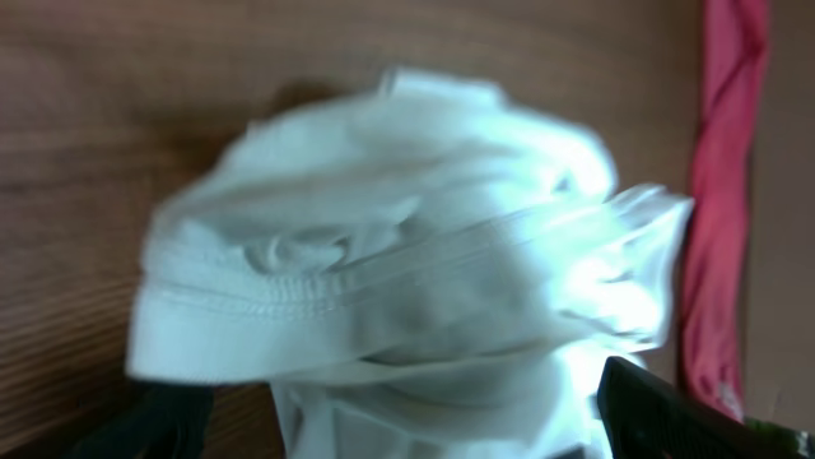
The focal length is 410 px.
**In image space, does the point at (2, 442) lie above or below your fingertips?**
Below

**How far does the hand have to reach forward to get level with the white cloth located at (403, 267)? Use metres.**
Roughly 0.017m

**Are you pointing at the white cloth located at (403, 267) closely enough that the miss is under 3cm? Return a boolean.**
True

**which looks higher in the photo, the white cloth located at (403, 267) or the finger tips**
The white cloth located at (403, 267)

